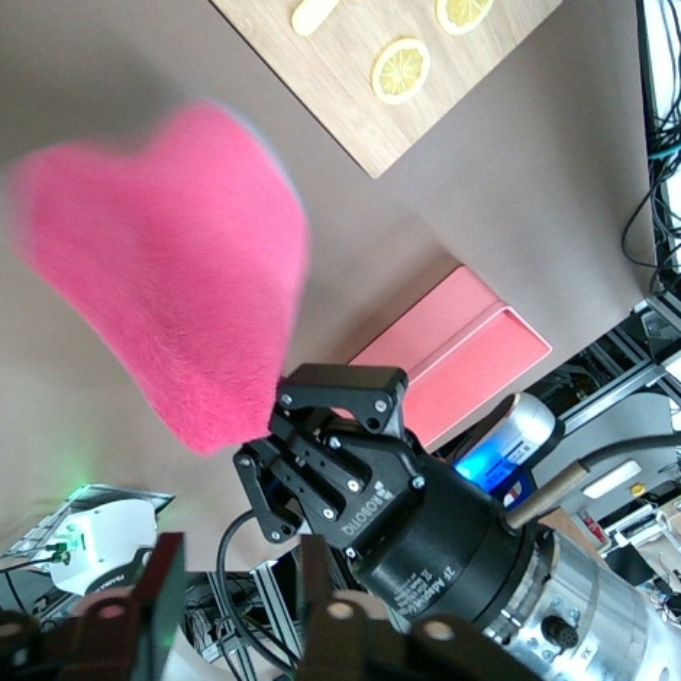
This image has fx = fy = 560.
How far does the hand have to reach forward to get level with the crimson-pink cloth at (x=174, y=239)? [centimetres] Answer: 13
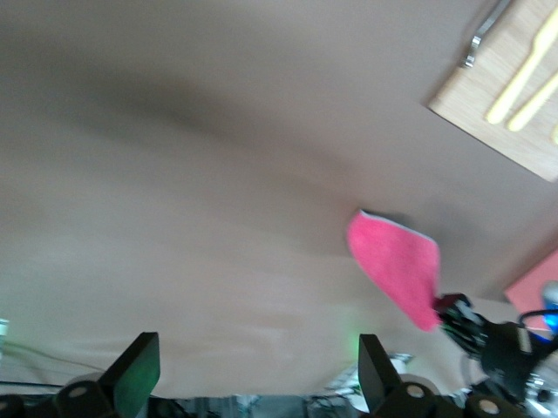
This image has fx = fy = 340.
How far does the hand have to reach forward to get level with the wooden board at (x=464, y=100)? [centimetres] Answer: 31
